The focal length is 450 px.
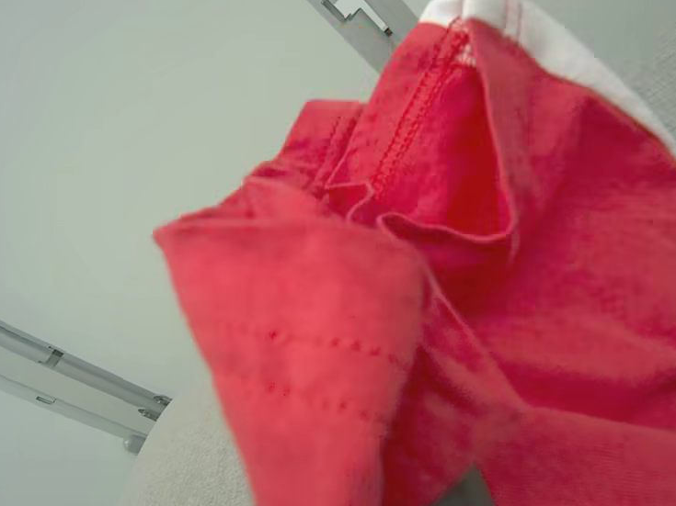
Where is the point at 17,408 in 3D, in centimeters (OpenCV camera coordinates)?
(-69.5, 33.7, 97.5)

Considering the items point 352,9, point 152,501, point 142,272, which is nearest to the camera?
point 152,501

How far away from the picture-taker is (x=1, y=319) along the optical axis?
3.407ft

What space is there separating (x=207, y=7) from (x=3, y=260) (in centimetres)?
68.9

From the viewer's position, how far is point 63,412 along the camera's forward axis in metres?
1.033

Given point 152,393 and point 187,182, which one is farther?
point 152,393

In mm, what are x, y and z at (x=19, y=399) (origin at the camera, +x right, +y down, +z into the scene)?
(-698, 323, 990)

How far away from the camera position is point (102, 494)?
0.991m

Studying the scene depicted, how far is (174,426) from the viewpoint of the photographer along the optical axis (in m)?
0.506

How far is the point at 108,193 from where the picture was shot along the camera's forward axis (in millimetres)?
772

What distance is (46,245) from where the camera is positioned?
2.847 ft

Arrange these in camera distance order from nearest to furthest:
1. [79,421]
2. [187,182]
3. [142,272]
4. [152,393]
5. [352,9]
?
[352,9] → [187,182] → [142,272] → [79,421] → [152,393]

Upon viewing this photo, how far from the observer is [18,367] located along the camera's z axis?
1.017 m

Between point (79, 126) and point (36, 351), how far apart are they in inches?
24.93

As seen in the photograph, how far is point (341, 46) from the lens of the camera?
1.888 ft

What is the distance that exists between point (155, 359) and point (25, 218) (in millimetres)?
427

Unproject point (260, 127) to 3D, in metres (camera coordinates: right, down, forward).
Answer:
(-0.110, -0.181, 0.660)

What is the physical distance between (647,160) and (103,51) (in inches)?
26.45

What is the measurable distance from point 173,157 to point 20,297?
21.96 inches

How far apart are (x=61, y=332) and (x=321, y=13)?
3.028ft

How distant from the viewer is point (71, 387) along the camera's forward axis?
3.507 feet

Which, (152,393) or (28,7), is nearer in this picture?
(28,7)

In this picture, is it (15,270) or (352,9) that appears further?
(15,270)
